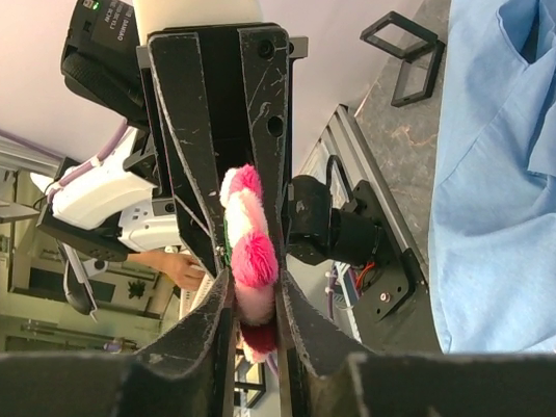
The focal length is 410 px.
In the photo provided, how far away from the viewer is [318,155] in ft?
2.486

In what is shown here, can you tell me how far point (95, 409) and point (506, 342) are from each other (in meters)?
0.340

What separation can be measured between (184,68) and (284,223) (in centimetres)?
9.4

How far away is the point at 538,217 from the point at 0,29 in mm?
704

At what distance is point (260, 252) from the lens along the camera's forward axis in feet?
0.386

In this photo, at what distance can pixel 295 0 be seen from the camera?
612mm

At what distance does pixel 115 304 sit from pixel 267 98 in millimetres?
5343

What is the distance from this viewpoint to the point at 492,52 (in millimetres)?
334

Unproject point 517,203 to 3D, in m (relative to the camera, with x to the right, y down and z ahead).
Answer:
(0.187, -0.004, 0.323)

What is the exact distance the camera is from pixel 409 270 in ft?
1.432

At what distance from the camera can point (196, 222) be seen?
18.9cm

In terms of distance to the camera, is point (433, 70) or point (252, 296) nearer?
point (252, 296)

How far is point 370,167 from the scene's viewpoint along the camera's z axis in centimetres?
57.3

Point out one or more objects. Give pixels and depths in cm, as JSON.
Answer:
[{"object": "garment", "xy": [513, 179], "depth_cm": 32.3}, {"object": "brooch", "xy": [250, 252], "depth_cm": 11.7}]

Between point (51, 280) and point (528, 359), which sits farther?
point (51, 280)

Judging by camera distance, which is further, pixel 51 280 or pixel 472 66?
pixel 51 280

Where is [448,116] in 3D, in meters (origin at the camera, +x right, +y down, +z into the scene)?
(0.163, -0.087, 0.396)

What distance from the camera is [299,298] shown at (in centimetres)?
11.1
